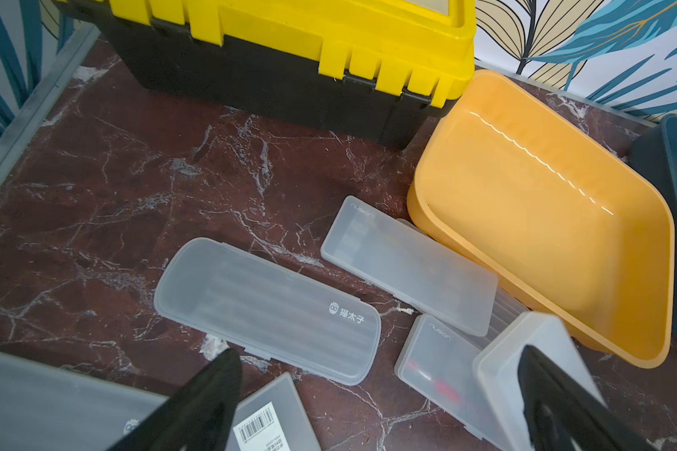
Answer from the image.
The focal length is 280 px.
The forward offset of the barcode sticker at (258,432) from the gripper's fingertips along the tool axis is 6.8 centimetres.
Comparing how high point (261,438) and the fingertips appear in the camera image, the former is lower.
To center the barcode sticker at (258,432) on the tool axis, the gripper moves 10.3 centimetres left and 18.8 centimetres down.
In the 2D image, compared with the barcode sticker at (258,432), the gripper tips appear higher.
